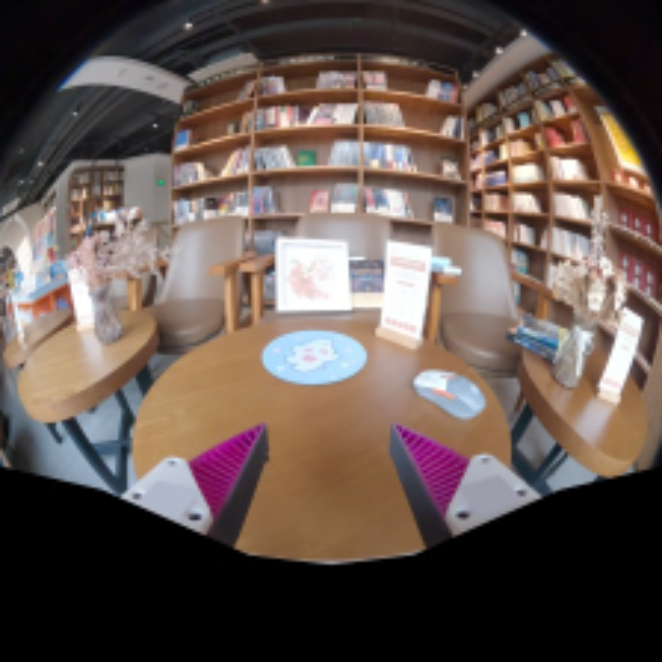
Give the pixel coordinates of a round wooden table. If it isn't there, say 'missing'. <326, 415>
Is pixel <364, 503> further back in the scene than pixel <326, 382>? No.
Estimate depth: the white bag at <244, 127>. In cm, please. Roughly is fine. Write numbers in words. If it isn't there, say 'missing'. missing
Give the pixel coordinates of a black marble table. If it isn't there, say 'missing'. missing
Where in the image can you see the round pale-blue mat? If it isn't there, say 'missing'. <314, 356>
